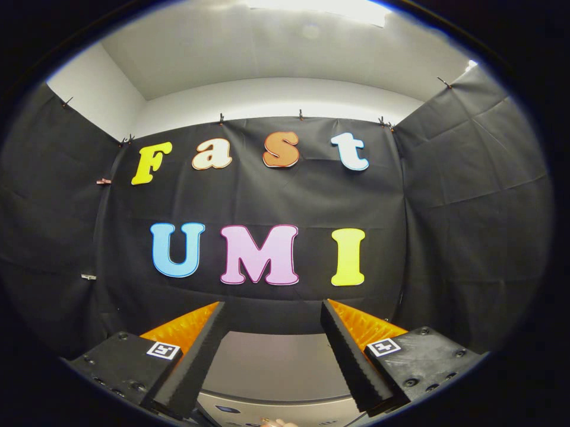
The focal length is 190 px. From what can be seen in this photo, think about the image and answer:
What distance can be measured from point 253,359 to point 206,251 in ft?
2.12

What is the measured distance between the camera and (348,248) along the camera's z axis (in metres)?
0.87

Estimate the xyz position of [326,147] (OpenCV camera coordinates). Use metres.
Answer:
(0.231, -0.418, 1.009)

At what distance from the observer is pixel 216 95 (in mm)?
1631

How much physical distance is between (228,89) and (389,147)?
1.77 metres

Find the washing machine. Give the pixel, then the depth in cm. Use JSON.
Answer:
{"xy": [275, 367], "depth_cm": 28.0}

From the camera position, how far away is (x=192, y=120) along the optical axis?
1.53 m

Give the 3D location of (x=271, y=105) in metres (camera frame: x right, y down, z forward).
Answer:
(-0.115, -1.172, 1.563)

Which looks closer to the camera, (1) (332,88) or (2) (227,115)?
(2) (227,115)

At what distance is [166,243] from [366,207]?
3.418ft

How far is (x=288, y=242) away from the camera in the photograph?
0.88 metres

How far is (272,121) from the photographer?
42.52 inches

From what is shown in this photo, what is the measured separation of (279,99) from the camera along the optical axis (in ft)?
5.22

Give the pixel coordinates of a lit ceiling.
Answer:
(282,53)

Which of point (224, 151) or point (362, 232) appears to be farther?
point (224, 151)

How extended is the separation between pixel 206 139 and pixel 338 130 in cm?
80.1

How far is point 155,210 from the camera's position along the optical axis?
910mm

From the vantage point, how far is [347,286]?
82.1 cm
